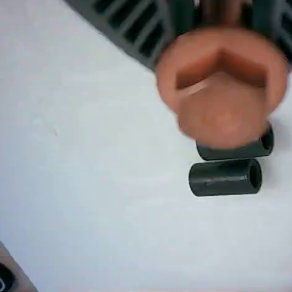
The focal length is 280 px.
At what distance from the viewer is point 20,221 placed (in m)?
0.208

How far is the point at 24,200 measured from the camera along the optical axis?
0.210 meters

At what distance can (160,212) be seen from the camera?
207mm

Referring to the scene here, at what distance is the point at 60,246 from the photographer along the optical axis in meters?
0.210

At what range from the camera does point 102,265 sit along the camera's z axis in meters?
0.209

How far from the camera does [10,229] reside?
8.07 inches

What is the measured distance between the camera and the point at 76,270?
0.208 m

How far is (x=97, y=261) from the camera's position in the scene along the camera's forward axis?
8.25 inches
